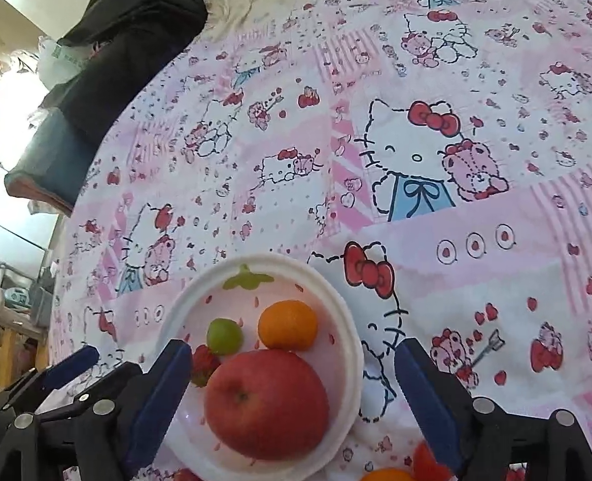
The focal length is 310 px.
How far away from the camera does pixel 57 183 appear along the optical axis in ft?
1.46

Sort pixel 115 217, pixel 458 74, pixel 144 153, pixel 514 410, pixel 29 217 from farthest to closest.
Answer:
pixel 29 217
pixel 144 153
pixel 115 217
pixel 458 74
pixel 514 410

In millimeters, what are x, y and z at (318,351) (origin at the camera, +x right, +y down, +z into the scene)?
(17, 84, 225)

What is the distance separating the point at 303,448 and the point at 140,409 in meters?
0.14

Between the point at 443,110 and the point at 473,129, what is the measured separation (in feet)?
0.12

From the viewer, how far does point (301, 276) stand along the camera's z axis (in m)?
0.24

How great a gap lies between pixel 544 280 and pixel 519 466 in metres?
0.12

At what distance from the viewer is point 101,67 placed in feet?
1.94

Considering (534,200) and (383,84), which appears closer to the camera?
(534,200)

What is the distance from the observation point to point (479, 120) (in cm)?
22.6

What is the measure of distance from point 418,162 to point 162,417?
0.794 feet

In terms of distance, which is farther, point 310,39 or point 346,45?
point 310,39

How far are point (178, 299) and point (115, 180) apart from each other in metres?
0.28

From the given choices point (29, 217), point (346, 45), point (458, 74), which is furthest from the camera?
point (29, 217)

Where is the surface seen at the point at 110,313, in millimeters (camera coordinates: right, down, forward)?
(-232, 88, 334)

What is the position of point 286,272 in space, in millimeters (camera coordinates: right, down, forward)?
(-7, 26, 251)

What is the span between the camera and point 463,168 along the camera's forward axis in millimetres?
215

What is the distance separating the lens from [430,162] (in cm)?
23.1

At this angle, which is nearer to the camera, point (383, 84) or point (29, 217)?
point (383, 84)

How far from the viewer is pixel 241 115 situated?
1.293 feet

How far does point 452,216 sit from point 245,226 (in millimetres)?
184

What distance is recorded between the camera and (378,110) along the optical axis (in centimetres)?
28.0

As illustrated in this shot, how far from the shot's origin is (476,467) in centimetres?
4.7
